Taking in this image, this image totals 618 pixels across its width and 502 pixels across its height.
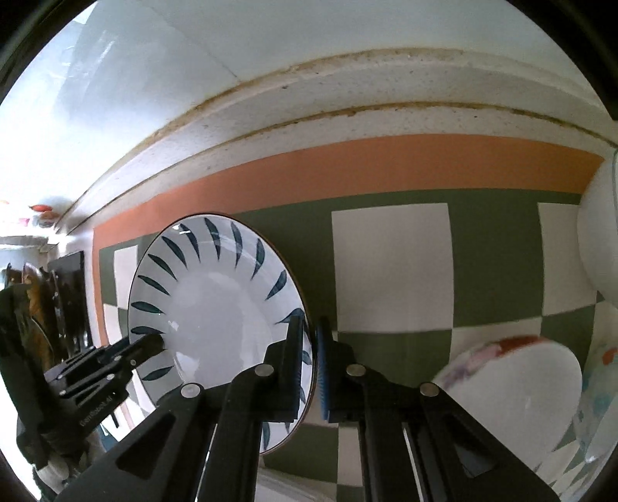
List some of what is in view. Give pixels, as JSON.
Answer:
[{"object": "plain white bowl", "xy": [599, 239]}, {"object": "black hob", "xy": [70, 294]}]

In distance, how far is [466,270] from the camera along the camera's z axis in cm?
12.4

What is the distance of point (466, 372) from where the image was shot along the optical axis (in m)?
0.120

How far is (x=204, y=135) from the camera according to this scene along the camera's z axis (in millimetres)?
162

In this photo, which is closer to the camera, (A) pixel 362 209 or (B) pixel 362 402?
(B) pixel 362 402

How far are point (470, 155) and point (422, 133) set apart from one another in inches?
1.42

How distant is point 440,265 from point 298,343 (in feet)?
0.320

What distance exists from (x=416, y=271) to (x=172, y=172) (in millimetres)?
233

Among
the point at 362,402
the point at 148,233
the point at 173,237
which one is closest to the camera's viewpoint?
the point at 362,402

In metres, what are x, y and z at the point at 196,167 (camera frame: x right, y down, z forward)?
(-0.102, -0.087, 0.190)

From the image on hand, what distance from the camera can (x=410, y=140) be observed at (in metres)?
0.133

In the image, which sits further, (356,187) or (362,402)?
(356,187)

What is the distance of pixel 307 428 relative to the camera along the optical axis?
0.158 m

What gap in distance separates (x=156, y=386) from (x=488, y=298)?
0.882 feet

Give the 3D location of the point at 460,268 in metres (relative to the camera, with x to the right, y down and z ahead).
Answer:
(0.094, 0.004, 0.125)

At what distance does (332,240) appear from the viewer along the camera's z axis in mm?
152

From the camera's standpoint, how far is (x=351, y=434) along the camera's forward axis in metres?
0.146

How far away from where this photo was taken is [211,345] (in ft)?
0.541
